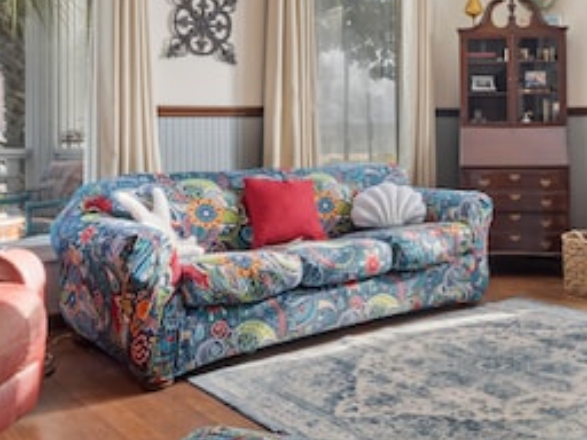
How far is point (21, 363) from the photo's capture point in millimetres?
2639

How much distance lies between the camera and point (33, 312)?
2.72 m

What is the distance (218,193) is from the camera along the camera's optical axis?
390cm

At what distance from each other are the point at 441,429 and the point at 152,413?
1.02 m

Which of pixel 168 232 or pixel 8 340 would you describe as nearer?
pixel 8 340

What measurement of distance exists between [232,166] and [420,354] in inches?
69.2

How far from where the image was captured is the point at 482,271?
4092 mm

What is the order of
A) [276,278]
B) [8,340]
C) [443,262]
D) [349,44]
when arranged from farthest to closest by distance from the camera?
1. [349,44]
2. [443,262]
3. [276,278]
4. [8,340]

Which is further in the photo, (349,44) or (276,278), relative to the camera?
(349,44)

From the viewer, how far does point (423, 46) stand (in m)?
5.07

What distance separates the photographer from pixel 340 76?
16.4 ft

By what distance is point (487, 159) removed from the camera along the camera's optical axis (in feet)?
16.0

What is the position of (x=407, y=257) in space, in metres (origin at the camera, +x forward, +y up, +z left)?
(3.73, -0.18, -0.57)

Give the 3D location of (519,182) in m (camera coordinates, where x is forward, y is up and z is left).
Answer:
(4.82, 0.25, -1.49)

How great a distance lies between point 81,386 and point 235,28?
2.18 metres

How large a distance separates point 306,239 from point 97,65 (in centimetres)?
140

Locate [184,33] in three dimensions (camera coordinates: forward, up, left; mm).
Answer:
(4256, 1047, 591)

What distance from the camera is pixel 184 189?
3814 millimetres

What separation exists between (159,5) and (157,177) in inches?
40.2

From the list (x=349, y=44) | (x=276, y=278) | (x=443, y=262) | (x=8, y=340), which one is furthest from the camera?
(x=349, y=44)

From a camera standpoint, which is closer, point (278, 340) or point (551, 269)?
point (278, 340)

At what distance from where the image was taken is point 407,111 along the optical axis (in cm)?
512

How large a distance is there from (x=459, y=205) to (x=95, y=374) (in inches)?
78.7
